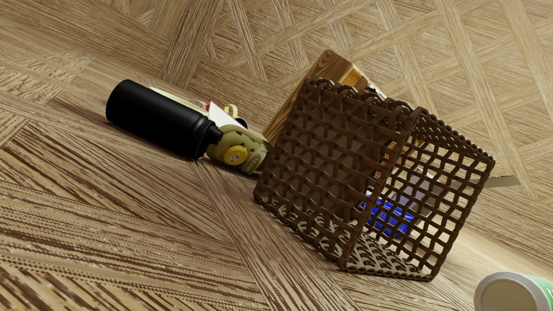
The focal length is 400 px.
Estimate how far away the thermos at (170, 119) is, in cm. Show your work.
Edges: (111, 93), (217, 144)
Real size parallel to the image plane ≈ 21.4 cm
Size in the image = √((217 - 111)² + (144 - 93)²) = 118 px
Depth = focal length · real size / size in the image = 400 · 21.4 / 118 = 72.5 cm
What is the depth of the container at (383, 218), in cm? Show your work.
Edges: (361, 203), (407, 229)
Real size parallel to the image plane ≈ 12.3 cm
Size in the image = √((407 - 361)² + (229 - 203)²) = 53 px
Depth = focal length · real size / size in the image = 400 · 12.3 / 53 = 92.8 cm
